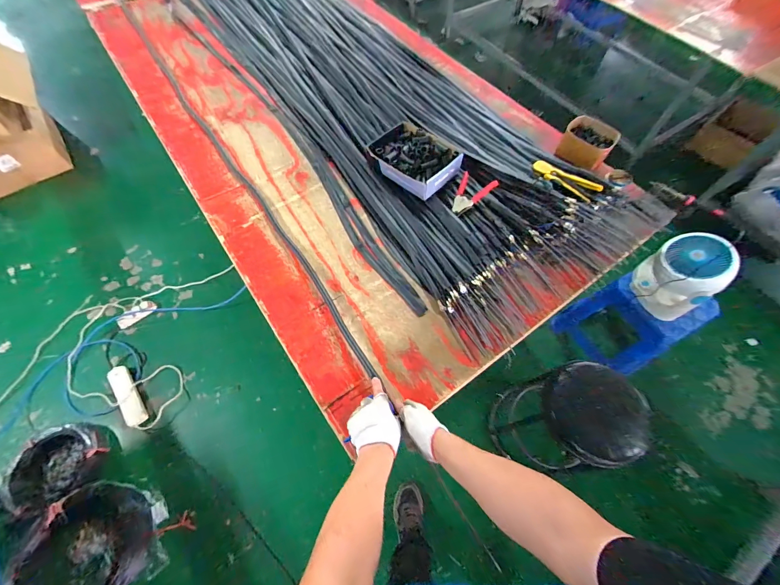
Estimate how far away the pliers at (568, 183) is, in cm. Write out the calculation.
Edge pixels: (532, 163), (602, 191)
Physical size across the view ≈ 22.7 cm
Apparent size = √((602 - 532)² + (191 - 163)²) = 75 px
Focal length ≈ 330 px
Distance from the camera = focal length × physical size / apparent size = 330 × 22.7 / 75 = 99.9 cm
